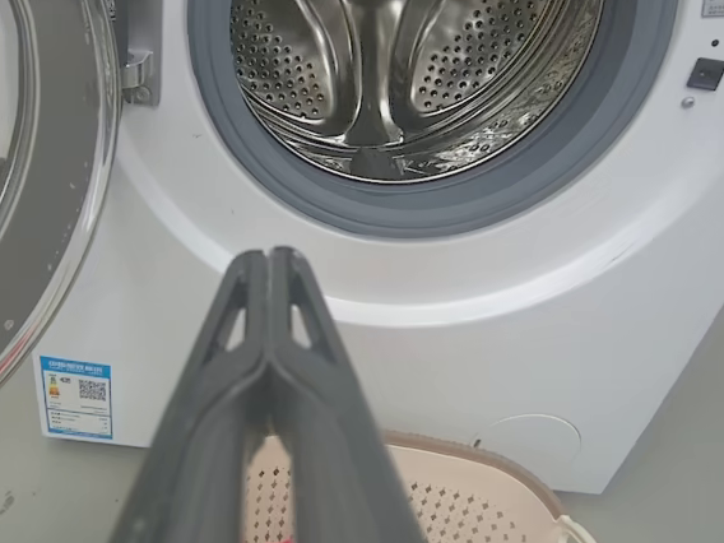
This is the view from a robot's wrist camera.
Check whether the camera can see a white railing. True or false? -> False
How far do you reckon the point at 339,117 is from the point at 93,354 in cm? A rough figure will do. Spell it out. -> Forty-seven centimetres
